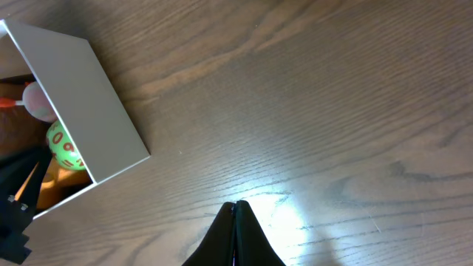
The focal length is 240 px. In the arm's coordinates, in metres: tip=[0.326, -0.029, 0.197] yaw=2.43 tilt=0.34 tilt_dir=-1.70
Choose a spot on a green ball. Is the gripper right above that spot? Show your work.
Green ball: at (68, 158)
Spot straight below the gripper: (268, 136)
Gap right in the picture: about -0.211 m
Gap up in the picture: about -0.019 m
Picture right, in the arm's axes = (cos(yaw), sin(yaw)) = (cos(2.43), sin(2.43)) = (-0.757, 0.653)
Picture up, in the arm's axes = (-sin(yaw), cos(yaw)) = (-0.653, -0.757)
Move = gap right * picture right + gap up * picture up = -0.211 * (-0.757, 0.653) + (-0.019) * (-0.653, -0.757) = (0.172, -0.123) m
Goal = tip + move = (0.326, -0.029) + (0.172, -0.123) = (0.498, -0.152) m
Length of the move = sqrt(0.172^2 + (-0.123)^2) = 0.211 m
Lined up (within 0.02 m)? 0.211 >= 0.02, so no
